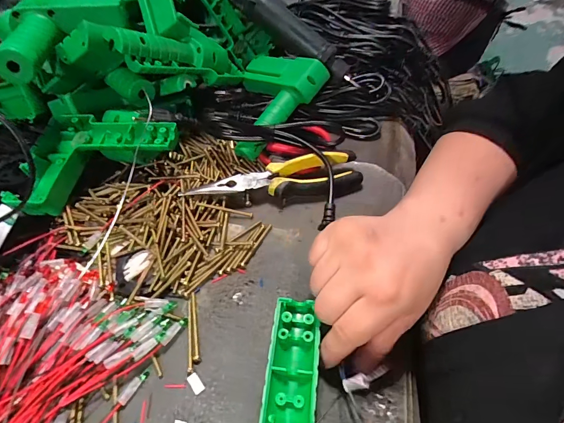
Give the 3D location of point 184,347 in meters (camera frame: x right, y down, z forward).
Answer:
(-0.076, 0.106, 0.269)

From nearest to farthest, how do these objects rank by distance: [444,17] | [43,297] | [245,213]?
[43,297], [245,213], [444,17]

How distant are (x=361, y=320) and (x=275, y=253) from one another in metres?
0.128

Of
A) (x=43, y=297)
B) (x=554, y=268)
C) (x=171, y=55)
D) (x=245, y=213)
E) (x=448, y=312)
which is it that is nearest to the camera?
(x=554, y=268)

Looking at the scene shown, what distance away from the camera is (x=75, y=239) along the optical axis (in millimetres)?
332

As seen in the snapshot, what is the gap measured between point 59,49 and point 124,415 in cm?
35.8

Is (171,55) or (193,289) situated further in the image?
(171,55)

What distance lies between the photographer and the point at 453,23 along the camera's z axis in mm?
1126

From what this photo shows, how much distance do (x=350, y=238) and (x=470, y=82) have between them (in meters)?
1.227

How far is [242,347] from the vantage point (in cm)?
26.7

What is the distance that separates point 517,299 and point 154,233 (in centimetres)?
29.0

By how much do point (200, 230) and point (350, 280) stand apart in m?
0.169

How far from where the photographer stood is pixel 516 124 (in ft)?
1.038

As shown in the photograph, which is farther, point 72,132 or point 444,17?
point 444,17

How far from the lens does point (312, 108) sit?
47.4 cm

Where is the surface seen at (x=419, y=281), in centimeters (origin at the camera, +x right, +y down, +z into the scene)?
(8.7, 4.4, 22.1)

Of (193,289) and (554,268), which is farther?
(193,289)

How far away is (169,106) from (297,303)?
11.85 inches

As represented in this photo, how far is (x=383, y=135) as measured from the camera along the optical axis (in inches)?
18.49

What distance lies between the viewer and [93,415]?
0.241m

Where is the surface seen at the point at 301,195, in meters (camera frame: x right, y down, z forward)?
(0.021, -0.018, 0.373)

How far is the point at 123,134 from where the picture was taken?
36.6 cm

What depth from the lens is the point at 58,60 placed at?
0.371m
